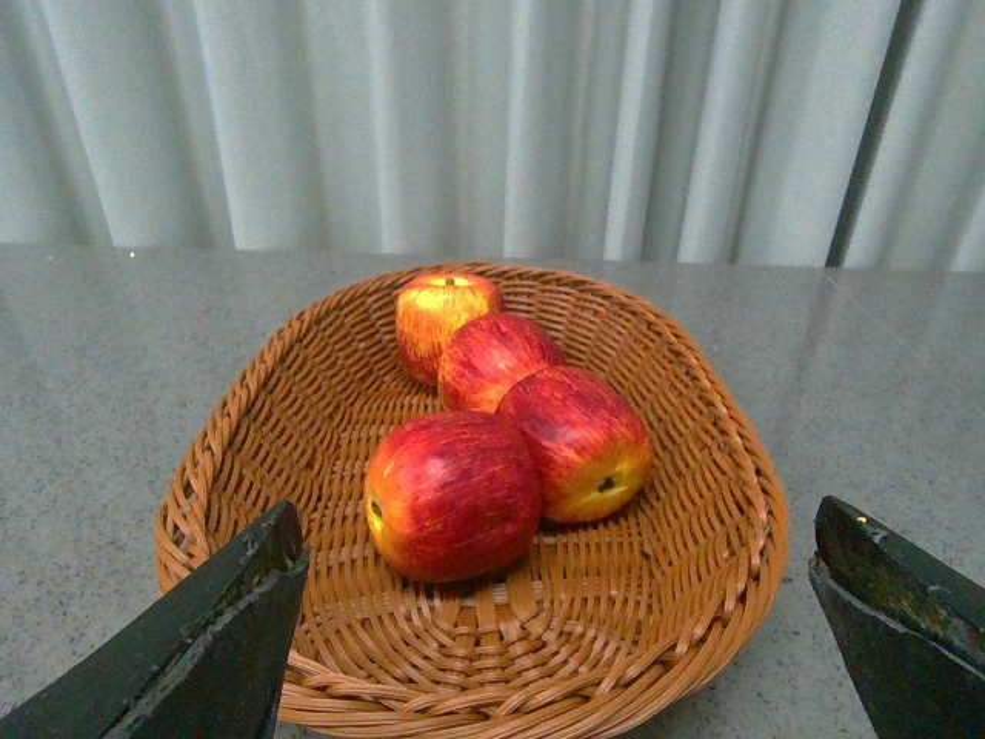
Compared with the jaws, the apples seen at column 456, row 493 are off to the left.
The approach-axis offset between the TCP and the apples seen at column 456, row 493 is 10.0 centimetres.
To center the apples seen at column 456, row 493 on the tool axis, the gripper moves 2.2 centimetres left and 8.3 centimetres down.
